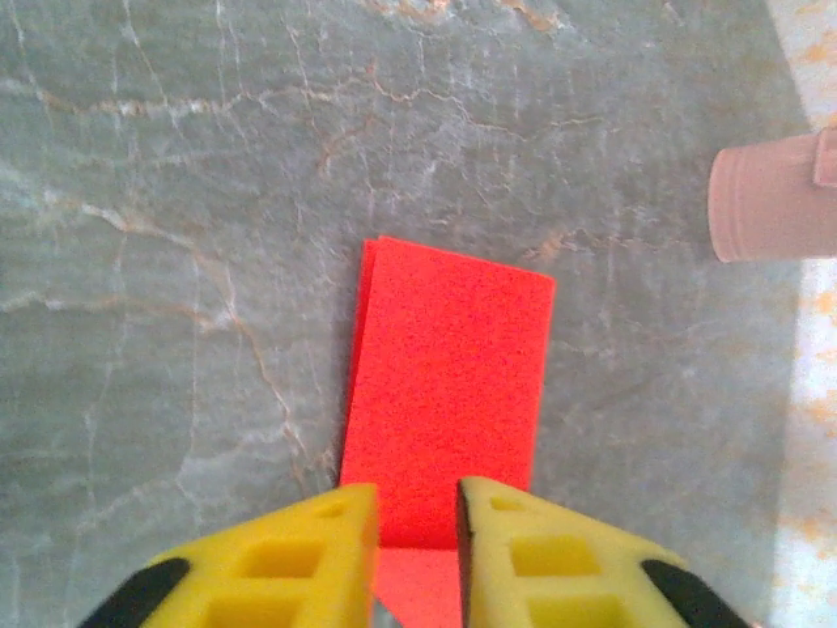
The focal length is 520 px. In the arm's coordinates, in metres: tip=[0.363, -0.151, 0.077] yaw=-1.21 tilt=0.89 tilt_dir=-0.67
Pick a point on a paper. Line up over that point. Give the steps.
Paper: at (445, 394)
Going straight down, the gripper lands at: (246, 438)
Gap right in the image ≈ 0.068 m
Gap up in the image ≈ 0.003 m
Image right, in the arm's axes = (cos(yaw), sin(yaw)) = (cos(-1.21), sin(-1.21)) = (0.353, -0.936)
Image up, in the arm's axes = (-sin(yaw), cos(yaw)) = (0.936, 0.353)
Move = gap right × image right + gap up × image up = 0.068 × (0.353, -0.936) + 0.003 × (0.936, 0.353) = (0.027, -0.063) m
Target = tip + move = (0.363, -0.151) + (0.027, -0.063) = (0.390, -0.214) m
Length of the move = √(0.027² + (-0.063)²) = 0.069 m
Lined up already (within 0.02 m)? 0.069 ≥ 0.02, so no
